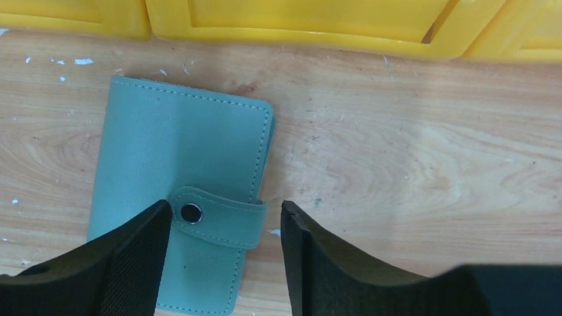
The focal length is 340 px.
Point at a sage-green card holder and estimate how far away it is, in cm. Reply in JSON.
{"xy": [187, 135], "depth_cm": 14.4}
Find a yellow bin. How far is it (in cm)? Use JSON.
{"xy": [420, 19], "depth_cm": 11.9}
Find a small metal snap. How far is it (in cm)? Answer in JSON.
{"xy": [192, 213], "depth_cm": 14.4}
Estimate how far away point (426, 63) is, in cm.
15.9
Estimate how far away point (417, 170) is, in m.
0.17
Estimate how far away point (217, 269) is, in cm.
15.3
